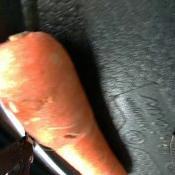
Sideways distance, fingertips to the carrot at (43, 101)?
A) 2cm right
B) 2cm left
B
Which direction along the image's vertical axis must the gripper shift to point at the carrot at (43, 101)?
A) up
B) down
A
